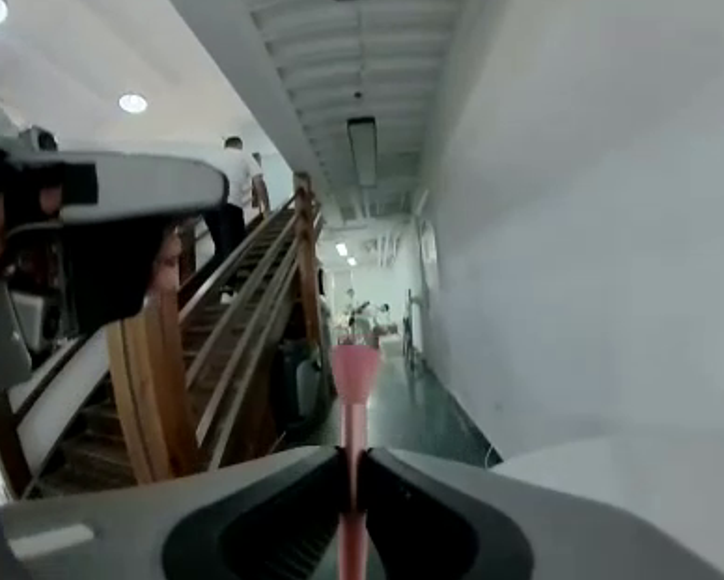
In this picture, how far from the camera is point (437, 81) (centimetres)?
186.3 centimetres.
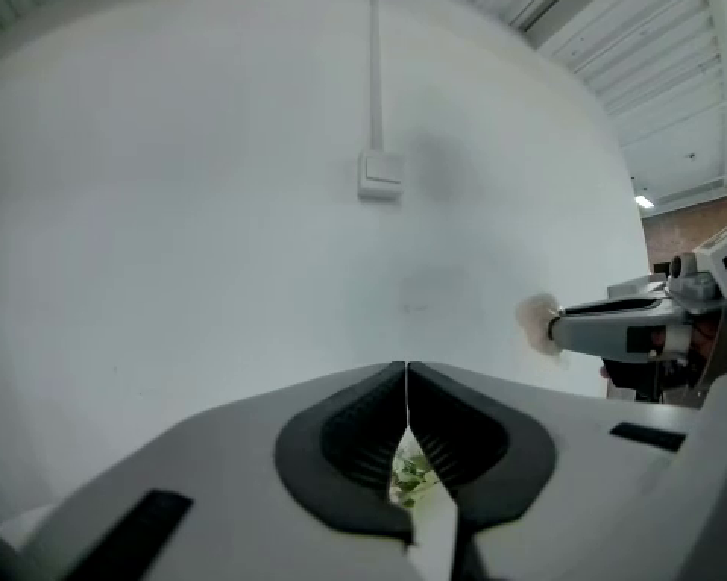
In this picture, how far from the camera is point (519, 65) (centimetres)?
56.6 centimetres.
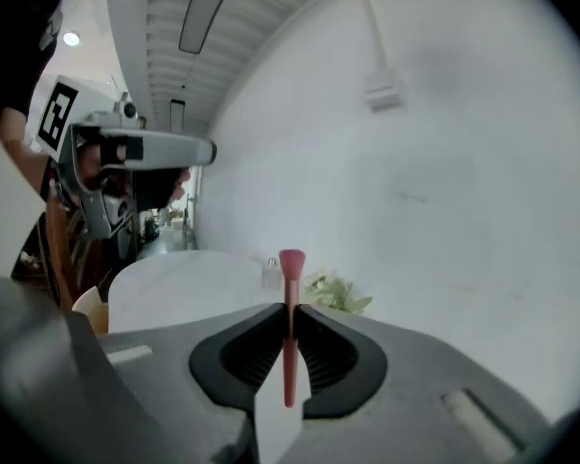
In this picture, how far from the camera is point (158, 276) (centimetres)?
42.9 centimetres.
